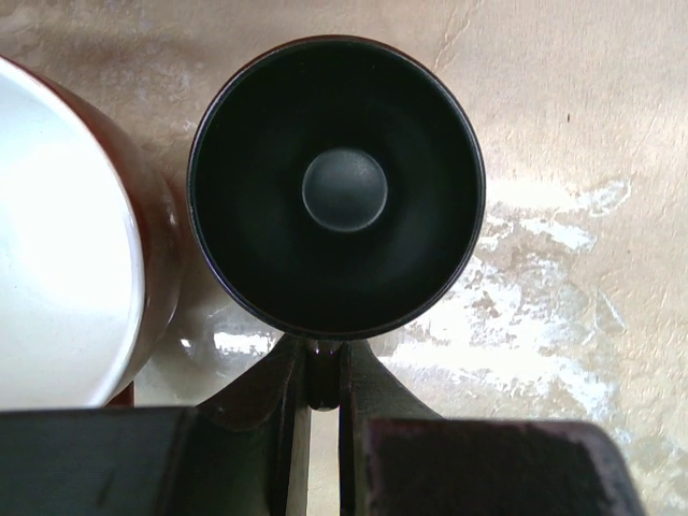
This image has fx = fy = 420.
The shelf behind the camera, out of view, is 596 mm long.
Q1. How far is the mug seen at 338,188 from me, looking through this camera (centimeters)?
A1. 14 centimeters

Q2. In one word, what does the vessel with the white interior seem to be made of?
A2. Ceramic

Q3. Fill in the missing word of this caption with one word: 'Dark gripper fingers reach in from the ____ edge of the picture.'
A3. Bottom

Q4. Depth estimate for the white-lined cup seen at 55,237, please. Answer in centimeters.
A4. 17 centimeters

Q5. How far into the scene is point 208,98, counting from the camera (centimeters)?
A5. 17 centimeters

Q6. What depth would a depth sensor at the camera report for point 511,302 (centimeters)?
A6. 19 centimeters

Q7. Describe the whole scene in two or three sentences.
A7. A round, cup-like object with a dark interior is seen from above, close to the tips of dark gripper fingers. To its left is part of a brown vessel with a white interior. Both are on a beige surface with shiny patches of reflected light.

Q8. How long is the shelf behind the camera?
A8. 596 mm

